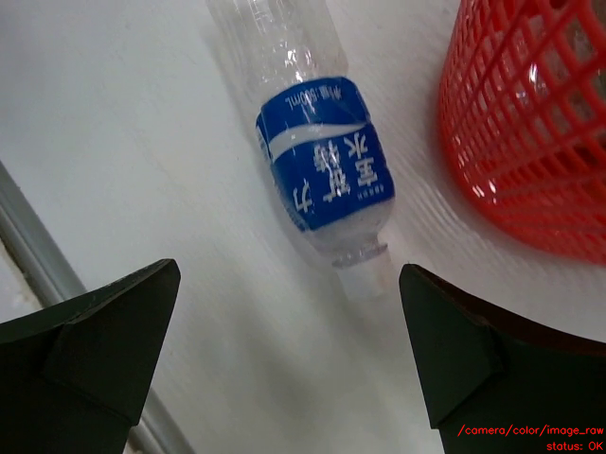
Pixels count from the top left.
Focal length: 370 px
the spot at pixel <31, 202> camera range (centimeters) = 26.0
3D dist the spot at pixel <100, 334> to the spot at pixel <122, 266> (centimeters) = 17.0
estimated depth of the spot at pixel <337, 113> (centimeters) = 18.5
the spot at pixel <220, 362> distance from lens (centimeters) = 23.8
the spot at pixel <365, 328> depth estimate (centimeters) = 23.0
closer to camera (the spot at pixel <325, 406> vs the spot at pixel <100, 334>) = spot at pixel <100, 334>
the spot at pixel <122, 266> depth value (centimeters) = 25.0
